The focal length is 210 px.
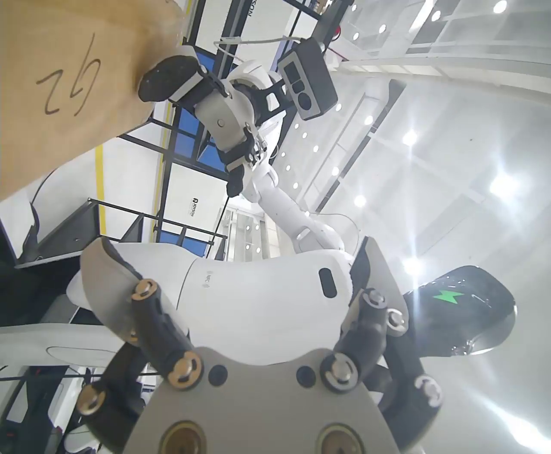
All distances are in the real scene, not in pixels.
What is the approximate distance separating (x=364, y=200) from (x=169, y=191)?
3.996 metres

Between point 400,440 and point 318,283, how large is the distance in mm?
340

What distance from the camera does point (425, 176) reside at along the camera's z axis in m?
3.778

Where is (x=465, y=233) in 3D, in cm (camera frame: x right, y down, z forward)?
(339.8, 4.3, 327.8)

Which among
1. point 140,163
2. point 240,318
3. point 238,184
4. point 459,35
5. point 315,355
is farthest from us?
point 459,35

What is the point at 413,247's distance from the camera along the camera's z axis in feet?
12.960

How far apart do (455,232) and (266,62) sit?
13.235 ft

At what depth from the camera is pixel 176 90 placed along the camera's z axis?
190 millimetres

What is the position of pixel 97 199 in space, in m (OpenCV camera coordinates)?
(-1.353, -0.252, 1.624)

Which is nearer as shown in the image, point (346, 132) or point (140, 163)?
point (140, 163)

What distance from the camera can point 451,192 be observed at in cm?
350.4

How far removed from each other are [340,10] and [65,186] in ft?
5.384

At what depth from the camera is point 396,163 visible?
412.1cm

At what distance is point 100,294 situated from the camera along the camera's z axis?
0.073m

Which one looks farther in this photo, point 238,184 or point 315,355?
point 238,184

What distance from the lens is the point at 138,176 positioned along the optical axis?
7.694 ft

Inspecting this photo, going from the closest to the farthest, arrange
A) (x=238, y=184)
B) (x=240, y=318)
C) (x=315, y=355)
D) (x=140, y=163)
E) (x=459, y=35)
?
(x=315, y=355) < (x=238, y=184) < (x=240, y=318) < (x=140, y=163) < (x=459, y=35)

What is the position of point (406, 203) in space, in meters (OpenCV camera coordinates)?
(2.851, -0.533, 4.028)

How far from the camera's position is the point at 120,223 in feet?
7.628

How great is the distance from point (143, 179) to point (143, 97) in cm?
279.5

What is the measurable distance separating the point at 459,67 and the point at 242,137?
534.7 centimetres

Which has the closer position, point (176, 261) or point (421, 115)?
point (176, 261)

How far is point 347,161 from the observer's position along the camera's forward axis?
475.4 centimetres
